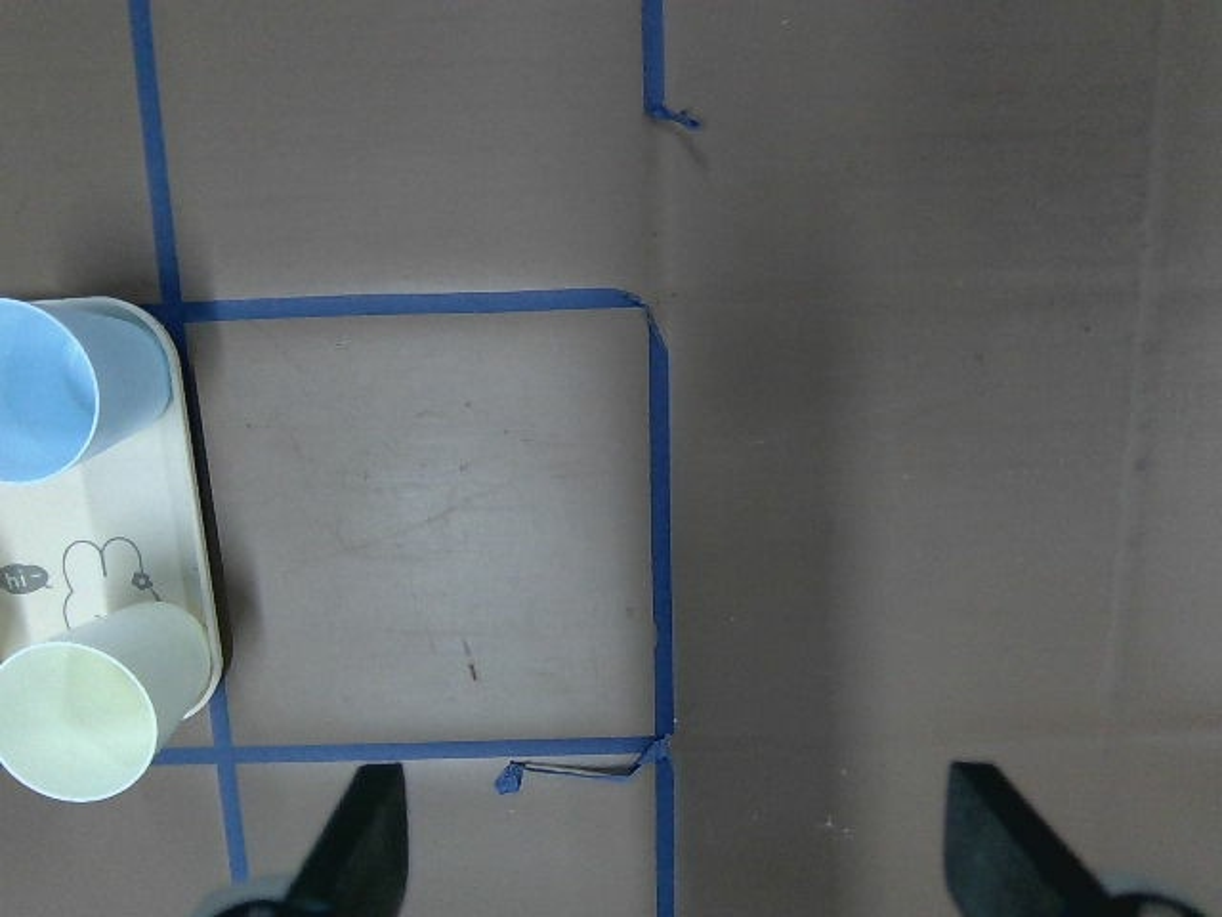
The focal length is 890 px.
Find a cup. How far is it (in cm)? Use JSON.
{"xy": [96, 698], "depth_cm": 45.2}
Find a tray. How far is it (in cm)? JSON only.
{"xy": [100, 539], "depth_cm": 46.2}
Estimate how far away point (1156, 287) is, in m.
0.432
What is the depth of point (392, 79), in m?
0.416
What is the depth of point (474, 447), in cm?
44.9
